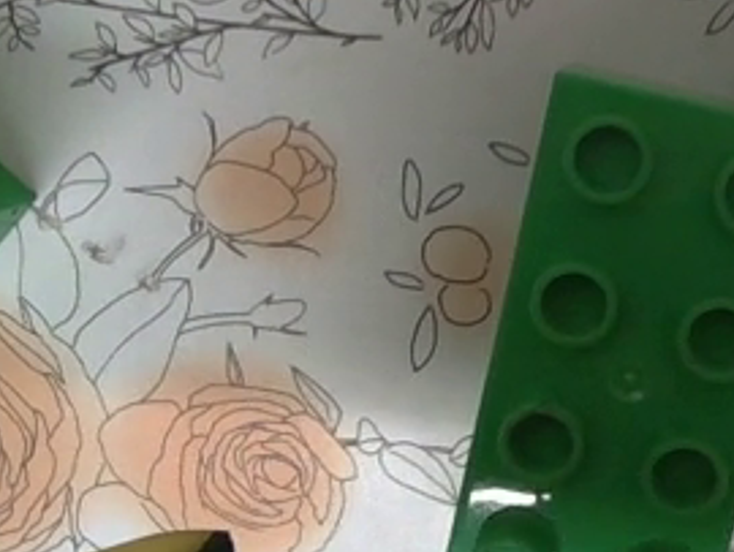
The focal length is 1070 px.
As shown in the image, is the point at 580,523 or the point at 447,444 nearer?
the point at 580,523

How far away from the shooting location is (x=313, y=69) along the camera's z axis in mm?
137

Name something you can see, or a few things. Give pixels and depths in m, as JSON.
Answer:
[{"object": "dark green brick", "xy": [640, 352], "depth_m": 0.113}]

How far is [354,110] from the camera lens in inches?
5.38

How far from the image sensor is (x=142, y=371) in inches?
5.98

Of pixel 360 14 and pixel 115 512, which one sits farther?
pixel 115 512

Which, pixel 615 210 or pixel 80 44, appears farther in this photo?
pixel 80 44

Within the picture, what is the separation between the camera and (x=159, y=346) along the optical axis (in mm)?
151

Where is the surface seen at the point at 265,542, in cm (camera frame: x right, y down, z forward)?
(-1.3, 3.6, 15.3)

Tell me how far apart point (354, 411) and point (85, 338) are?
38 millimetres

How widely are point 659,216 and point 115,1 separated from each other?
0.249 feet

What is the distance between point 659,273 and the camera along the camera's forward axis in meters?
0.110

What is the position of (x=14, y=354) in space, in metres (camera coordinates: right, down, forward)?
(-0.047, 0.010, 0.156)

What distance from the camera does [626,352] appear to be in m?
0.113

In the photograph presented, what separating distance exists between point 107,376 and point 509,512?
2.40 inches

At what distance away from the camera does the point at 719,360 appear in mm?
111

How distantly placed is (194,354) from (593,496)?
0.192ft

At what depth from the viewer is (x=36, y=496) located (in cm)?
16.0
